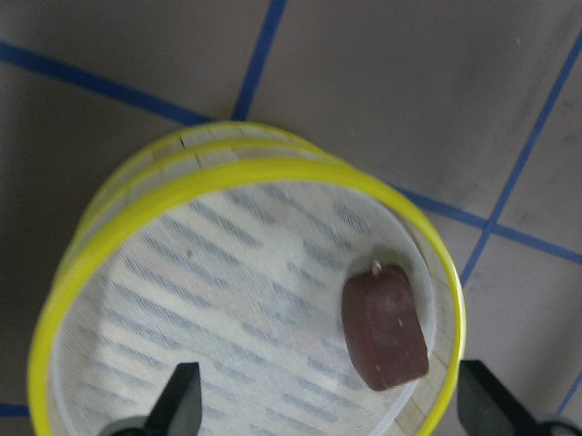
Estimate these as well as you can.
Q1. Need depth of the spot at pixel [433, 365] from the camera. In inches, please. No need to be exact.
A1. About 10 inches.

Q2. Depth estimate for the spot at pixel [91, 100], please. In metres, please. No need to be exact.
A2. About 0.25 metres.

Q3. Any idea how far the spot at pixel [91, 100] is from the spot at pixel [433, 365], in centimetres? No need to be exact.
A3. About 27 centimetres.

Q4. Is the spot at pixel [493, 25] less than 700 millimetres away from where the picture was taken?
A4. Yes.

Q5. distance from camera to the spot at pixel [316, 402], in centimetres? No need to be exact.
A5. About 27 centimetres.

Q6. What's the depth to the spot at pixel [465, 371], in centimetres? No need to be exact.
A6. About 14 centimetres.

